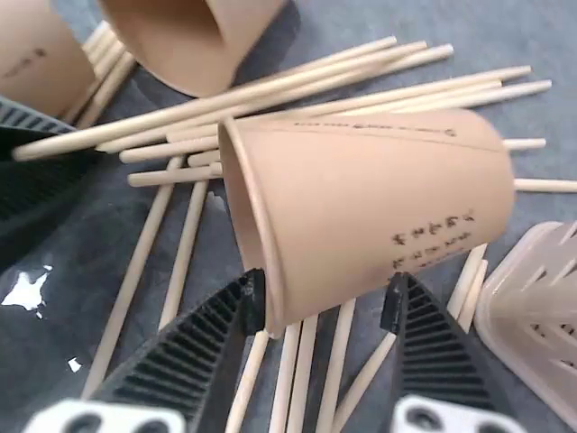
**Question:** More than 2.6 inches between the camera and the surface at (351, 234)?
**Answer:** Yes.

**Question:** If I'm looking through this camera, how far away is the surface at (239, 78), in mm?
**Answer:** 203 millimeters or so.

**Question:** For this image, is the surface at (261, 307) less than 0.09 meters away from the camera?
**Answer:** No.

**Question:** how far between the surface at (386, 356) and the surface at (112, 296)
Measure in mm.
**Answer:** It's about 117 millimeters.

